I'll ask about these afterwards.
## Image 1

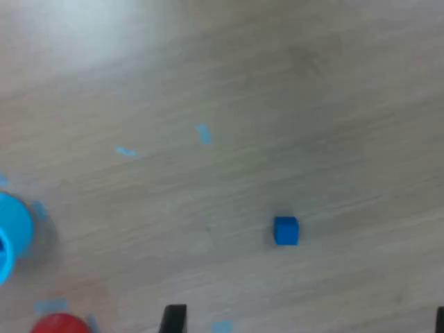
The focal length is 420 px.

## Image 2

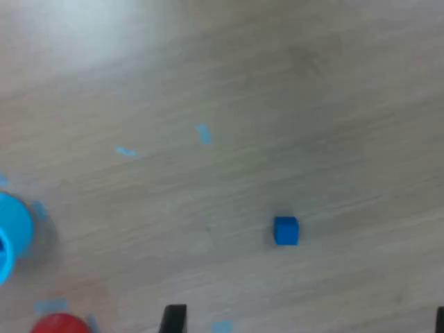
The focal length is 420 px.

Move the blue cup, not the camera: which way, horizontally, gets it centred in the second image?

Right.

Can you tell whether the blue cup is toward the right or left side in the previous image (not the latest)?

Left.

